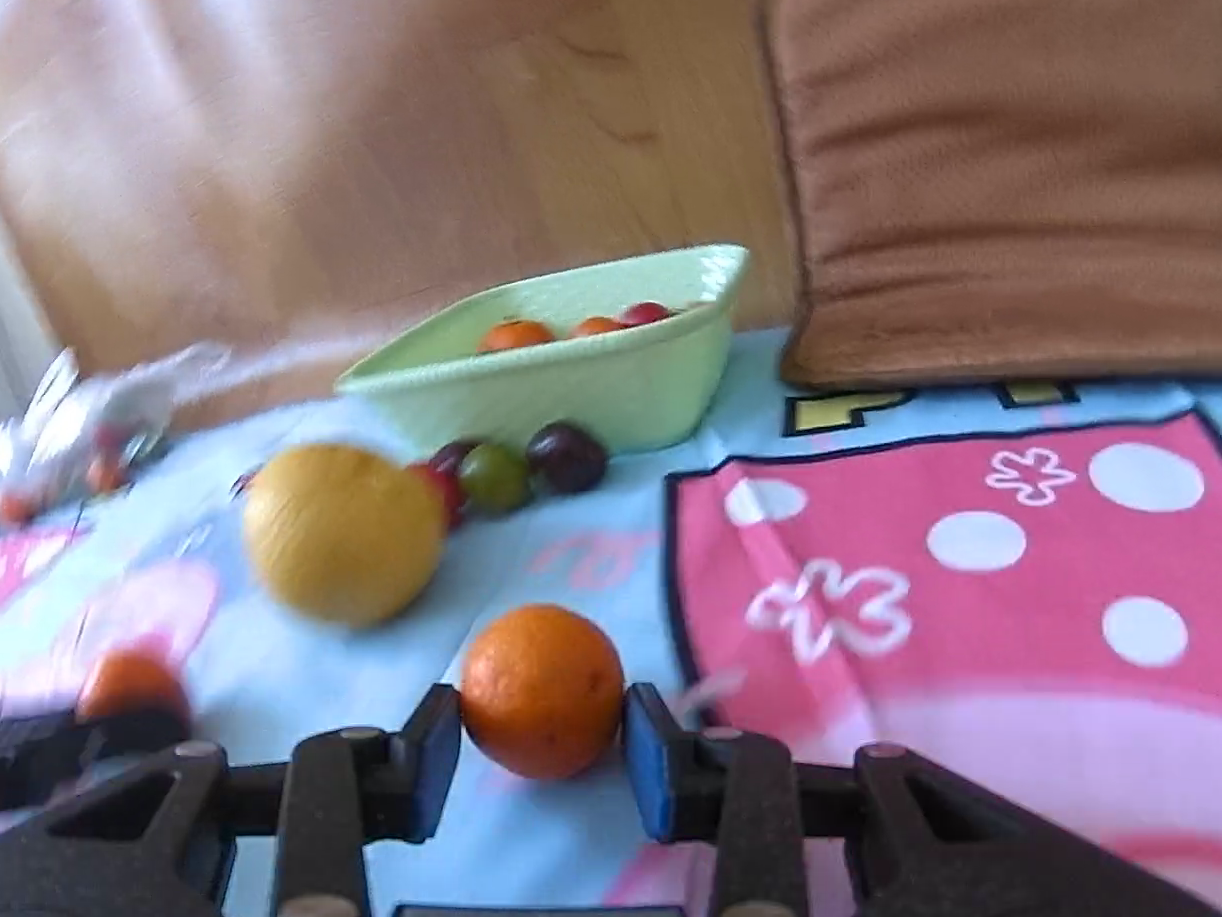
Input: Compared to the brown cushion at 1058,151, is the orange at 542,675 more to the left or to the right in this photo?
A) left B) right
Output: A
Input: If the robot picked up the cartoon-print cloth at 1086,593, would it need to carry it left or right to reach the orange at 542,675?
A) left B) right
Output: A
Input: Can you tell me if the orange at 542,675 is narrow enough for a gripper that opens to 0.6 inches?
A) No B) Yes
Output: A
Input: Look at the brown cushion at 1058,151. Is the cartoon-print cloth at 1086,593 farther from the camera than that, or closer?
A) closer B) farther
Output: A
Input: For the brown cushion at 1058,151 to reach the orange at 542,675, which depth direction relative to the camera is needed: farther or closer?
A) farther B) closer
Output: B
Input: Taking the brown cushion at 1058,151 as the starting point, is the orange at 542,675 up or down in the frame?
A) up B) down
Output: B
Input: To get the cartoon-print cloth at 1086,593 onto the brown cushion at 1058,151, is the required image direction down or up?
A) down B) up
Output: B
